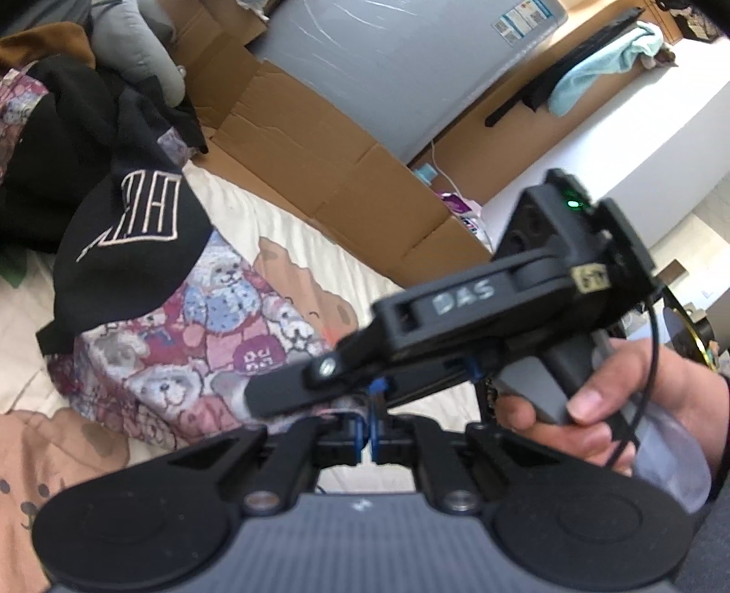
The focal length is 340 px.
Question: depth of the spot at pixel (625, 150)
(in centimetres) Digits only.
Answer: 53.0

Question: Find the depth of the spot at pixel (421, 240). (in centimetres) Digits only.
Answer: 67.3

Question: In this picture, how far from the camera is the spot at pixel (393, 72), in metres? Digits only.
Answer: 0.522

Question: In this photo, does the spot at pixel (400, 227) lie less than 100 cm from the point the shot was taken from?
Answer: yes

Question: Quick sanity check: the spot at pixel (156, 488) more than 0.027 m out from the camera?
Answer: yes

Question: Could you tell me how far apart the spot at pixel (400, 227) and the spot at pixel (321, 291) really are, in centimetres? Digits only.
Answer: 23.5

